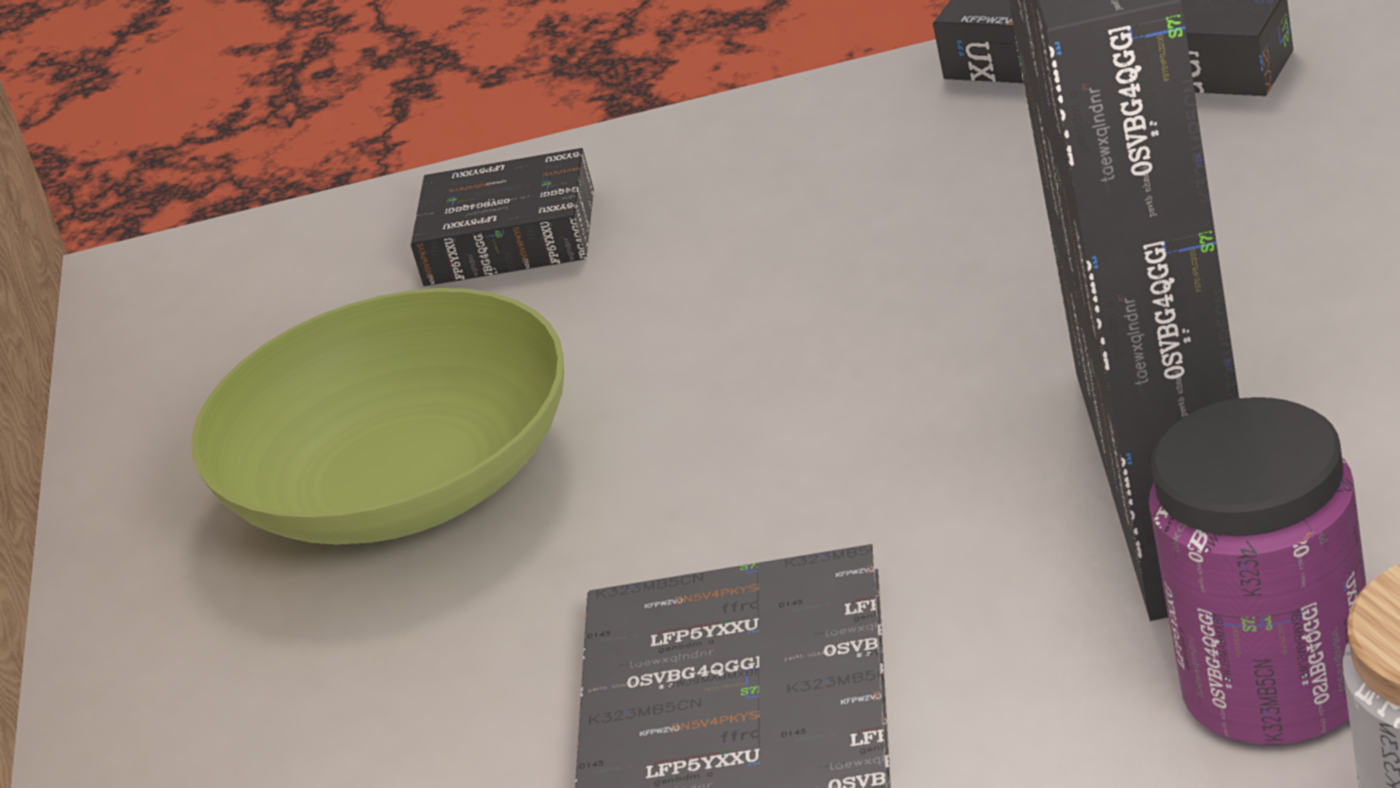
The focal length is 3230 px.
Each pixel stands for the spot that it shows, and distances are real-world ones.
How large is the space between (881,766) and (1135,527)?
0.477ft

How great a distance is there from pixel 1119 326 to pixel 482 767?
332 mm

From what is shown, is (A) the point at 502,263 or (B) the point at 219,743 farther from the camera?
(A) the point at 502,263

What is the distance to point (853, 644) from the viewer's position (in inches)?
53.50

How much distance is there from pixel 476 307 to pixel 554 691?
263mm

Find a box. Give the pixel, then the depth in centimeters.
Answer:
(503, 217), 168.5 centimeters

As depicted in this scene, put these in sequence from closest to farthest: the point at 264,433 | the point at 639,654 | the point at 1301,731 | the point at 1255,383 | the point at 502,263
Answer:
the point at 1301,731
the point at 639,654
the point at 1255,383
the point at 264,433
the point at 502,263

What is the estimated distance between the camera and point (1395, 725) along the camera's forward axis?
44.54 inches

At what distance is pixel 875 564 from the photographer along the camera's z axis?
4.674 ft

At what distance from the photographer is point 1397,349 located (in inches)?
57.94

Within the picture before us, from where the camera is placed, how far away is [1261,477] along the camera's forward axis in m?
1.218

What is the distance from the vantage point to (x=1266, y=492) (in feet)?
3.970

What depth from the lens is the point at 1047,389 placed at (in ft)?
4.936

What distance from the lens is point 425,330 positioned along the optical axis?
63.31 inches

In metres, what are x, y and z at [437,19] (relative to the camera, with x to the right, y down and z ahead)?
(-0.275, -0.392, 3.383)

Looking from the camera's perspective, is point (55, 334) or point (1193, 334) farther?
point (55, 334)

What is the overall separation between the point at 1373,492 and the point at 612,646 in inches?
13.17

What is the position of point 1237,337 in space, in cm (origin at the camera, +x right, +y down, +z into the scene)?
(25.1, -2.6, 150.6)
